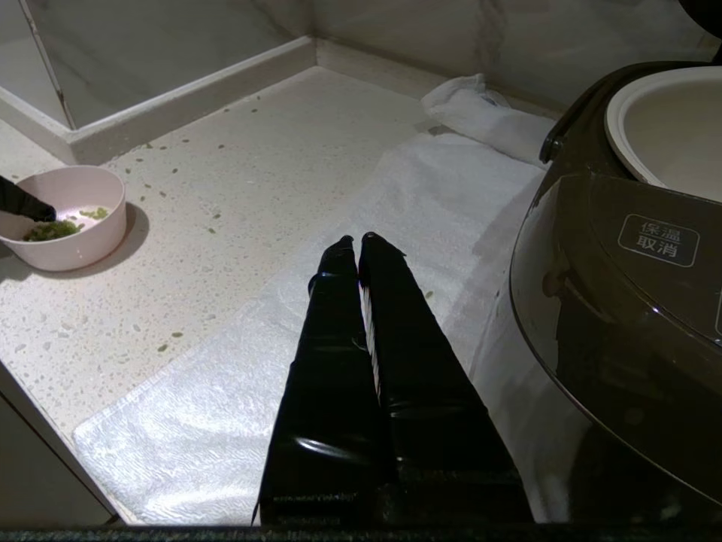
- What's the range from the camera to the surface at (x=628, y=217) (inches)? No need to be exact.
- ~7 in
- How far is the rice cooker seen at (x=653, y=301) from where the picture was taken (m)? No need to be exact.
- ~0.15 m
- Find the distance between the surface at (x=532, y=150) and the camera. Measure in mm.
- ~540 mm
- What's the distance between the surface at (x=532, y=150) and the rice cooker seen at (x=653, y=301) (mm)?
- ~424 mm
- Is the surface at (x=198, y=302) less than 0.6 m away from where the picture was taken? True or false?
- true
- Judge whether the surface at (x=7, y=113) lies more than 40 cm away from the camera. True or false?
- true
